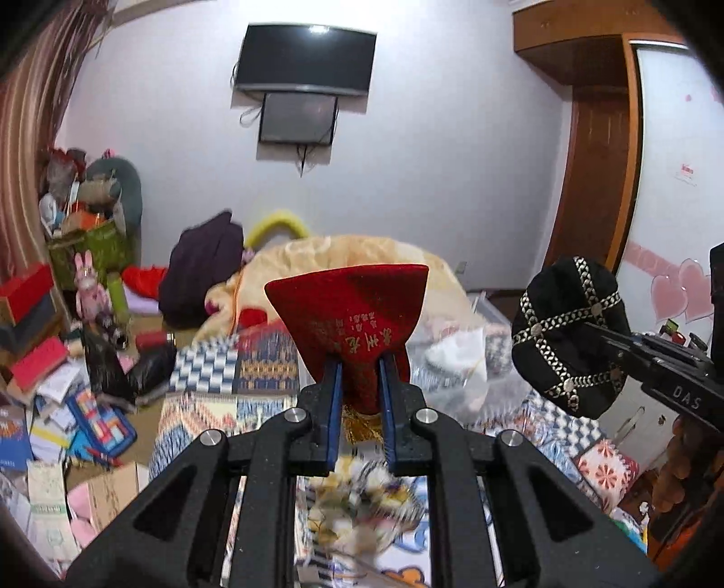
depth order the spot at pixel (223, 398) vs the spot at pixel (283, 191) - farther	the spot at pixel (283, 191)
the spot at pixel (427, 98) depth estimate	1.36 meters
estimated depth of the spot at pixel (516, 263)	2.12 meters
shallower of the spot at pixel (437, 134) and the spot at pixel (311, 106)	the spot at pixel (311, 106)
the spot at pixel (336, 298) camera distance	0.11 meters
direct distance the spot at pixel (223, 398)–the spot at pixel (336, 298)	0.24 meters
